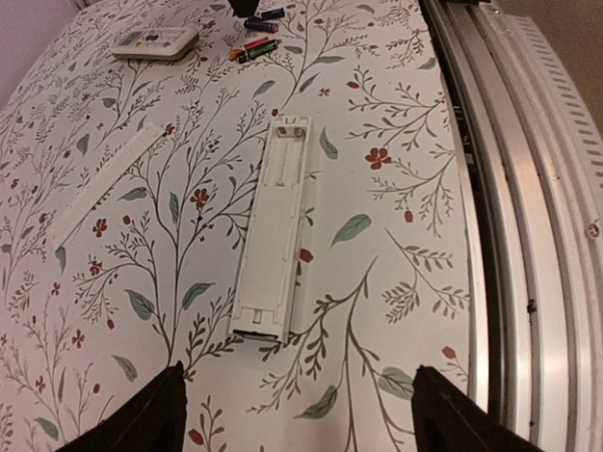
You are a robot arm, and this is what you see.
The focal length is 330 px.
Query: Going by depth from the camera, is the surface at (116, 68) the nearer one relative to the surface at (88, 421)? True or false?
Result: False.
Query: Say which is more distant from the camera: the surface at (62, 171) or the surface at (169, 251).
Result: The surface at (62, 171).
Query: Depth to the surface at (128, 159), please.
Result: About 26.2 cm.
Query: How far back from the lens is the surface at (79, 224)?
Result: About 24.5 cm.
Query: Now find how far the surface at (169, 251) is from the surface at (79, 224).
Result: About 10.7 cm.
